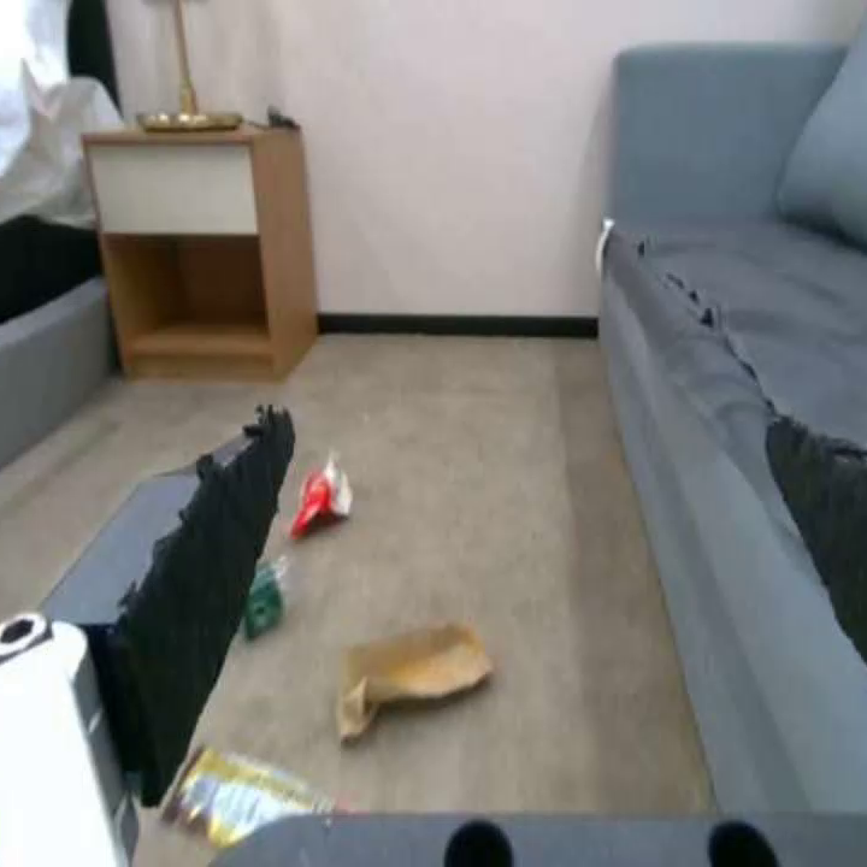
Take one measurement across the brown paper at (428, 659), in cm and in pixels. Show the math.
True size ≈ 17.2 cm
Opposite edges: (338, 699), (478, 638)
Apparent size = sqrt((478 - 338)^2 + (699 - 638)^2) = 153 px
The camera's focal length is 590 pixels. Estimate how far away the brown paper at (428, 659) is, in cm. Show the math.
Depth = focal length * true size / apparent size = 590 * 17.2 / 153 = 66.3 cm
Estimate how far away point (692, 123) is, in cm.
136.6
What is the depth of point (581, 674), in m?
0.74
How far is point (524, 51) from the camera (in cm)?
149.9
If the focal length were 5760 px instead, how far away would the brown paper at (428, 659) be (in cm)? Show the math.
Depth = focal length * true size / apparent size = 5760 * 17.2 / 153 = 647.5 cm
